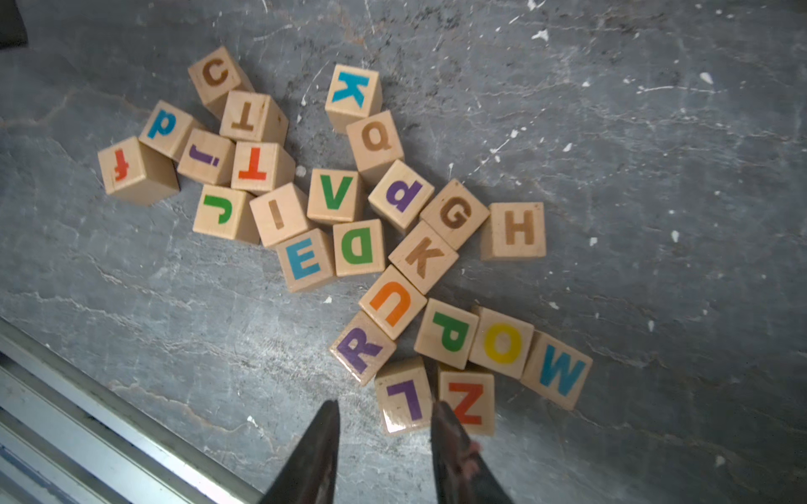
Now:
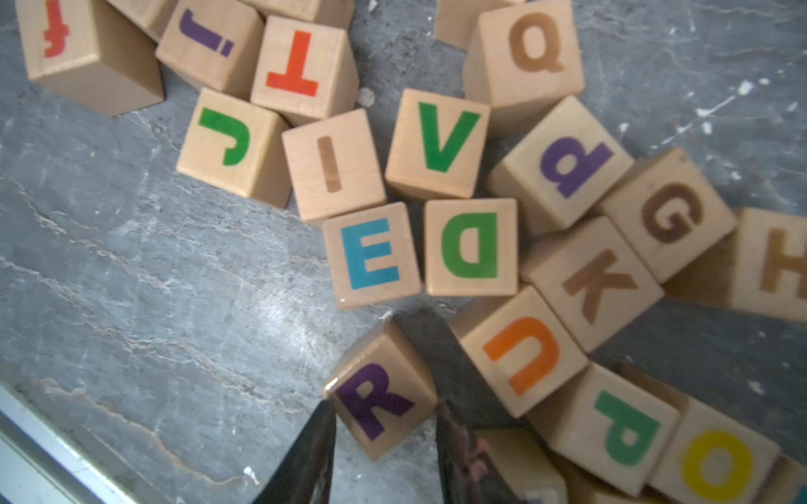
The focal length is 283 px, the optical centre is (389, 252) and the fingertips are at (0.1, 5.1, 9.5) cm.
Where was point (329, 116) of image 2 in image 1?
[274, 189]
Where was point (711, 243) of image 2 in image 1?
[478, 224]
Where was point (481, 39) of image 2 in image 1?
[348, 138]
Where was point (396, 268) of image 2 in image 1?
[317, 264]
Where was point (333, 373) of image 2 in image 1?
[298, 342]
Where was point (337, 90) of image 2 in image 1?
[277, 174]
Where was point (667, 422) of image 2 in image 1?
[472, 323]
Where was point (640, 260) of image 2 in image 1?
[443, 240]
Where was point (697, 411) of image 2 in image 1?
[487, 314]
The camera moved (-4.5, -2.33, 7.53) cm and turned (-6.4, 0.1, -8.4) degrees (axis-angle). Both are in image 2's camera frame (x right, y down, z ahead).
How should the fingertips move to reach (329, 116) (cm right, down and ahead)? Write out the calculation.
In image 1: (274, 189)
Lens distortion: small
Corrected for the turn = (274, 189) rotated by (6.4, -0.1, 8.4) degrees = (283, 138)
Disparity in x = 283 - 329 = -46 px
Pixels from centre = 283 - 389 = -106 px
Depth = (focal length * move right - pixels from centre * move ahead) / disparity = (283 * (-4.5) - (-106) * 7.53) / (-46) = (-1273.5 - (-798.18)) / (-46) = -475.32 / (-46) = 10.3 cm
Right of the camera ~ -2.2 cm
Down from the camera ~ -4.6 cm
Offset = (right, down, depth) - fingertips = (-2.2, -4.6, 10.3) - (0.1, 5.1, 9.5) = (-2.3, -9.7, 0.8) cm
Would the fingertips close on that exact spot? no
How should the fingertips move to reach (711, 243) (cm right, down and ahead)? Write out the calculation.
In image 1: (478, 224)
Lens distortion: small
Corrected for the turn = (478, 224) rotated by (6.4, -0.1, 8.4) degrees = (484, 205)
Disparity in x = 484 - 711 = -227 px
Pixels from centre = 484 - 389 = 95 px
Depth = (focal length * move right - pixels from centre * move ahead) / disparity = (283 * (-4.5) - 95 * 7.53) / (-227) = (-1273.5 - 715.35) / (-227) = -1988.85 / (-227) = 8.8 cm
Right of the camera = (x - centre x) * depth / focal length = (711 - 389) * 8.8 / 283 = 10.0 cm
Down from the camera = (y - centre y) * depth / focal length = (243 - 252) * 8.8 / 283 = -0.3 cm
Offset = (right, down, depth) - fingertips = (10.0, -0.3, 8.8) - (0.1, 5.1, 9.5) = (9.9, -5.4, -0.7) cm
Would the fingertips close on that exact spot? no
